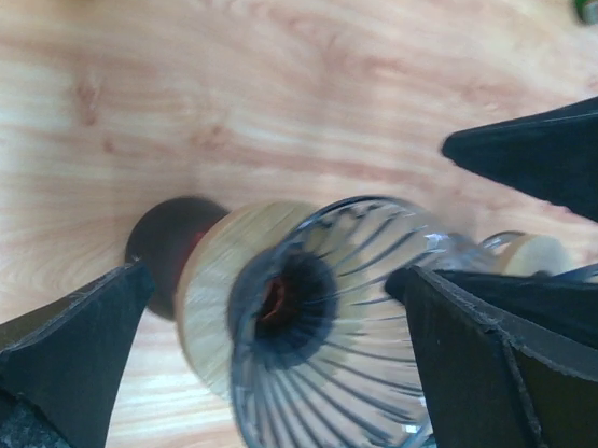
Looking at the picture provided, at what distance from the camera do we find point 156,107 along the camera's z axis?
31.7 centimetres

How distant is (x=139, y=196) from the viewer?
1.036ft

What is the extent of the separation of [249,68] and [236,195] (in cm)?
9.7

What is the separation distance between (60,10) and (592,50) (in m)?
0.628

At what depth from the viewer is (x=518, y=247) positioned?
1.258 ft

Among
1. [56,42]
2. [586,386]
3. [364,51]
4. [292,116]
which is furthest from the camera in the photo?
[364,51]

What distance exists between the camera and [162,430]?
342 millimetres

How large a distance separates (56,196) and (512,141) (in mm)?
259

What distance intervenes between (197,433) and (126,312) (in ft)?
0.874

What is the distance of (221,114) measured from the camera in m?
0.343

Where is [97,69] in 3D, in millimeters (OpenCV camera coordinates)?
(-131, -100, 293)

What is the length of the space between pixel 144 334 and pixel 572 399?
304 millimetres

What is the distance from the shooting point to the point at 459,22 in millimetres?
473

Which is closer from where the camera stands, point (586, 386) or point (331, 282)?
point (586, 386)

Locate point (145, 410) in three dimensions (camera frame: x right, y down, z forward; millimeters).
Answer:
(-112, 136, 334)

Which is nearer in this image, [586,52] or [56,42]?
[56,42]

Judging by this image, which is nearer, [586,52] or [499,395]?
[499,395]

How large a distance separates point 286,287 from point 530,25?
483mm

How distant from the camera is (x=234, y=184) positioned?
1.164 ft

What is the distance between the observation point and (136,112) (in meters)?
0.309

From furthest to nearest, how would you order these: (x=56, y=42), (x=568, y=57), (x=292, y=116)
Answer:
(x=568, y=57) > (x=292, y=116) > (x=56, y=42)

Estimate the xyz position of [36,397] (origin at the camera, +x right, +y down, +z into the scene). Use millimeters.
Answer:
(-48, 32, 82)

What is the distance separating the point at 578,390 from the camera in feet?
0.220
